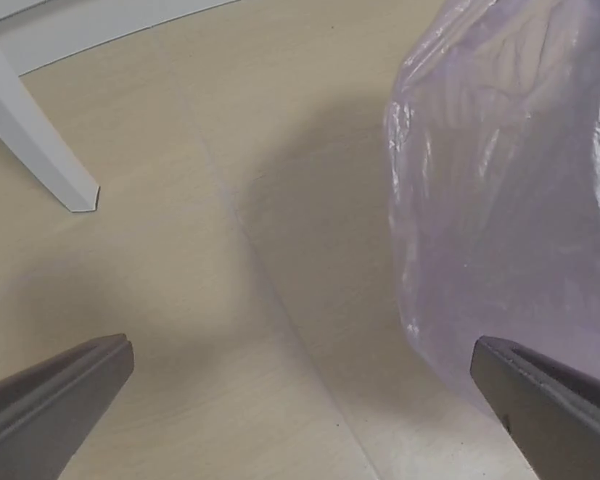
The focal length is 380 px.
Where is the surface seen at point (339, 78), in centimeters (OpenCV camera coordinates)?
(4.2, -17.0, 37.3)

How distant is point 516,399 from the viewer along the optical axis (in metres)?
0.077

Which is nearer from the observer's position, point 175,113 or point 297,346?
point 297,346

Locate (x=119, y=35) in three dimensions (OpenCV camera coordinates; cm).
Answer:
(-22.3, -23.9, 38.3)

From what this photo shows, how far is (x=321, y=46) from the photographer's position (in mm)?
391

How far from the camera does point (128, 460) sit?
239 mm

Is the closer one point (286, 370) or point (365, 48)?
point (286, 370)

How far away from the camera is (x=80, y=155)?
325mm

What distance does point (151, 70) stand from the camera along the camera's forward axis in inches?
14.48

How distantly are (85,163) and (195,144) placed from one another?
0.109 meters

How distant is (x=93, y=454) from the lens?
0.778 feet

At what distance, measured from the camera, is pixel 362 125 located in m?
0.350

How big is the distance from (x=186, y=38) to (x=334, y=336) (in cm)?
36.0

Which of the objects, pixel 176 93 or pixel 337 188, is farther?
pixel 176 93

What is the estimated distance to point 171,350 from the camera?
0.269 m

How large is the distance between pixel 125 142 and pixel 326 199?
0.199 meters

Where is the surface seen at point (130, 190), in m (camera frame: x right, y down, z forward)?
(-0.149, -0.040, 0.314)

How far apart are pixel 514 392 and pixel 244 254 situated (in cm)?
24.1

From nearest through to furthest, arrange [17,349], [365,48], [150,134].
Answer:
[17,349]
[150,134]
[365,48]

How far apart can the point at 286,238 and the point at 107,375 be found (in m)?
0.219

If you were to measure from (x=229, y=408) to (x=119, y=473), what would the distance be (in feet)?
0.305

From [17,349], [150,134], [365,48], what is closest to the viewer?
[17,349]

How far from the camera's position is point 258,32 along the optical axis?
397 millimetres
